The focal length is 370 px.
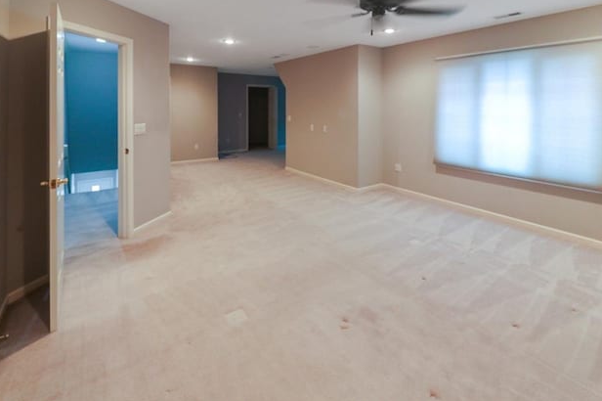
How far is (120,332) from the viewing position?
227 cm

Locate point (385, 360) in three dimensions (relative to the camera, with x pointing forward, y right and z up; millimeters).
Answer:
(2030, 464, -877)

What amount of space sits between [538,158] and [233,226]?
3.59 metres

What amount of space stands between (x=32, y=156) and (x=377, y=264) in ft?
9.36

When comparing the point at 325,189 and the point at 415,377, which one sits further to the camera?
the point at 325,189

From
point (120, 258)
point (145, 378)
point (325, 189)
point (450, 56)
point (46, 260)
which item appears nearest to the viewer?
point (145, 378)

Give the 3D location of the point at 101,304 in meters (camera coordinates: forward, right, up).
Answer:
(2.60, -1.39, -0.72)

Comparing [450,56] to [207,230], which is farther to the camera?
[450,56]

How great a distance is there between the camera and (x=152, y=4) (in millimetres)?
3683

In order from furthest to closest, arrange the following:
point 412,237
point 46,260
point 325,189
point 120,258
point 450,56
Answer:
point 325,189
point 450,56
point 412,237
point 120,258
point 46,260

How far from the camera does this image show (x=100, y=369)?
1942 millimetres

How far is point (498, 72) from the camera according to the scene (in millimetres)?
4456

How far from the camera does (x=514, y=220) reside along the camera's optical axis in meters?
4.52

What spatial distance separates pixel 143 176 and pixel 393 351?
10.9ft

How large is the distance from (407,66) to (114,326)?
5.25 m

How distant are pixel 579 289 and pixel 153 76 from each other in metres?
4.62

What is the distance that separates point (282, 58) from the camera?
730 cm

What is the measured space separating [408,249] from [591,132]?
2.21m

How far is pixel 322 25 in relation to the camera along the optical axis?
456 centimetres

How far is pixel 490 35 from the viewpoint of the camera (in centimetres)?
454

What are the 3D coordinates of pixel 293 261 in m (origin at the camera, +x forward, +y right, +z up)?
(3.36, -0.07, -0.55)

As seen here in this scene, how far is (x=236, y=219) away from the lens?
4.62 meters

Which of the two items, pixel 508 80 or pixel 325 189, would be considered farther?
pixel 325 189
